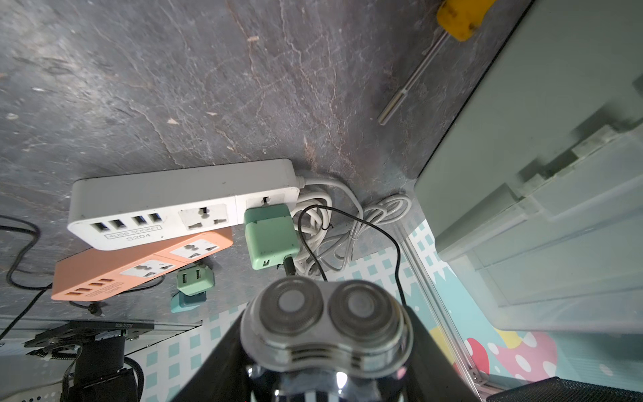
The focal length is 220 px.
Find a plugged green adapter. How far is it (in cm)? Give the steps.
Pixel: (271, 235)
Edge pixels: (246, 241), (294, 229)
Span in pixels = √((294 − 246)² + (241 − 229)²) = 49 px
Physical span ≈ 4.1 cm
Distance = focal length × physical span ÷ span in pixels = 220 × 4.1 ÷ 49 = 18.4 cm
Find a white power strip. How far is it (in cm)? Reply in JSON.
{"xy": [128, 210], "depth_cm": 15.3}
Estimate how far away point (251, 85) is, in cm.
14.3
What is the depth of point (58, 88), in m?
0.110
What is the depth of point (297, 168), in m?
0.232
